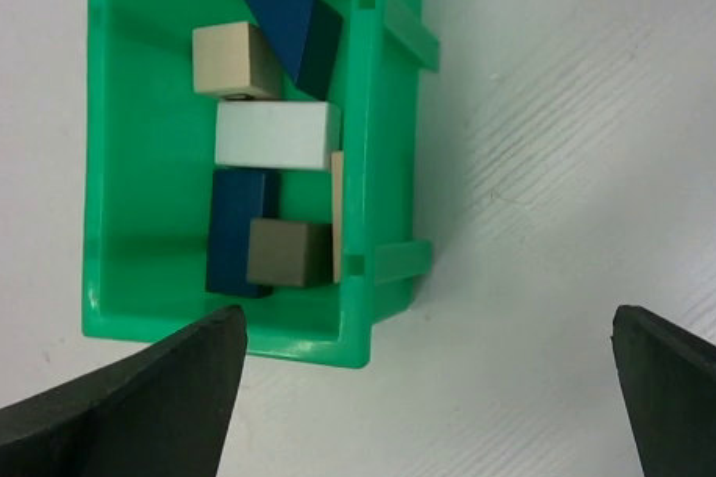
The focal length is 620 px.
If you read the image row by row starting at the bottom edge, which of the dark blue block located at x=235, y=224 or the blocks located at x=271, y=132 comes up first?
The dark blue block.
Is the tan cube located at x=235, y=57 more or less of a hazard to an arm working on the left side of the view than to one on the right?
More.
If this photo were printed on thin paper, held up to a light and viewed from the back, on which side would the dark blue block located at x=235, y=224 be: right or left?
Right.
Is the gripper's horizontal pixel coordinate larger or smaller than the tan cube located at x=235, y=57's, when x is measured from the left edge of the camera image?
Larger.
